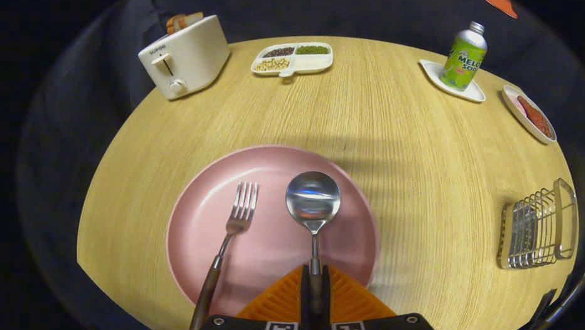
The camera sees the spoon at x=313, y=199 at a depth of 0.159 m.
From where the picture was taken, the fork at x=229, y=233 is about 0.193 m away.
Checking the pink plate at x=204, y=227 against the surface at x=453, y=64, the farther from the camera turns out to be the surface at x=453, y=64.
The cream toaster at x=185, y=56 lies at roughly 0.287 m from the camera.
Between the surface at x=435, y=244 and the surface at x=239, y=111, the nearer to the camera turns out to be the surface at x=435, y=244.
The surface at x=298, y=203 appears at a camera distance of 0.160 m.
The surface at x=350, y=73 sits 0.347 m from the camera.
